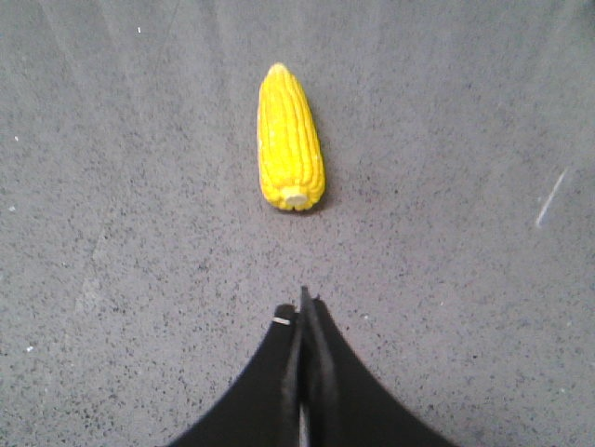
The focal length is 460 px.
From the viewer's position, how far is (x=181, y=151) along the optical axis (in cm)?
42.0

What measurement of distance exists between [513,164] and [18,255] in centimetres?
41.0

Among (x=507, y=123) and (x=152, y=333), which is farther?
(x=507, y=123)

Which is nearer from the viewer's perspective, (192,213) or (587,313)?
(587,313)

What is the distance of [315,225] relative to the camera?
0.362 m

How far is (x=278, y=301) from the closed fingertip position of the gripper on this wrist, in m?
0.206

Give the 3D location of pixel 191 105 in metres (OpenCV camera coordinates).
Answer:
(-0.104, -0.108, 0.463)

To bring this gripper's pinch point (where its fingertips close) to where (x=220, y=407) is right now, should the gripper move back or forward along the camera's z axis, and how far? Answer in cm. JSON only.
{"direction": "back", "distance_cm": 4.5}

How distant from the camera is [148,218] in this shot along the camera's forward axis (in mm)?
369

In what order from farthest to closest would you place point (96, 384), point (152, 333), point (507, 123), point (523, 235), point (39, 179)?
point (507, 123), point (39, 179), point (523, 235), point (152, 333), point (96, 384)

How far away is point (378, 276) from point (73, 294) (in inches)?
8.55

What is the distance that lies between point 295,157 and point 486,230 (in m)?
0.159

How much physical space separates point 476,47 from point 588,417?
1.322ft

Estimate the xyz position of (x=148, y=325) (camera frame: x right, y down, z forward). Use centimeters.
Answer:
(-9.9, 7.6, 31.0)

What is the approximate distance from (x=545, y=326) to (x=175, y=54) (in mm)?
451

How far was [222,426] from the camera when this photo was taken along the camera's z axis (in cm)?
6.6

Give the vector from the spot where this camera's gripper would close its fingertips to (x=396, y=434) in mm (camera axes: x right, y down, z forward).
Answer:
(11, -2, -54)

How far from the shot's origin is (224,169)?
405mm

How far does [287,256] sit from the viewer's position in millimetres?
344

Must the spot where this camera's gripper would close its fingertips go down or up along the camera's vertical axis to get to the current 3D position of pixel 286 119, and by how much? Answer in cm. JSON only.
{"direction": "up", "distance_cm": 10.8}

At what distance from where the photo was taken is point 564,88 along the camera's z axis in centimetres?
47.2

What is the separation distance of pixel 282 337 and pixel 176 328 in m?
0.234

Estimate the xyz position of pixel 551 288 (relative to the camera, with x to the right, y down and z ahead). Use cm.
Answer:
(18.0, 5.3, 32.3)

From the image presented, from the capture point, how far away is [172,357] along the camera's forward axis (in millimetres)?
295

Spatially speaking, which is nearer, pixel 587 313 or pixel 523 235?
pixel 587 313

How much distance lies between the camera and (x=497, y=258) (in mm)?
340

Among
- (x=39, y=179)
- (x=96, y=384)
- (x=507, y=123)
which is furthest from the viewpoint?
(x=507, y=123)
